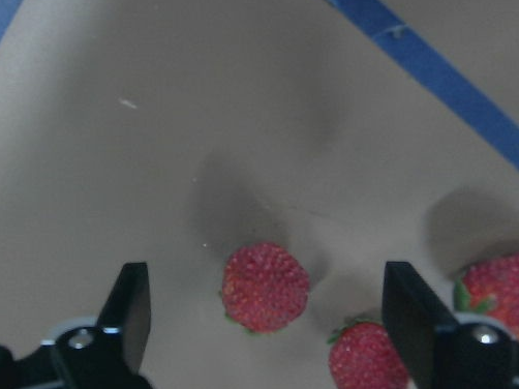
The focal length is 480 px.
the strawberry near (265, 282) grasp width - 30 millimeters.
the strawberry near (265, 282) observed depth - 161 millimeters.
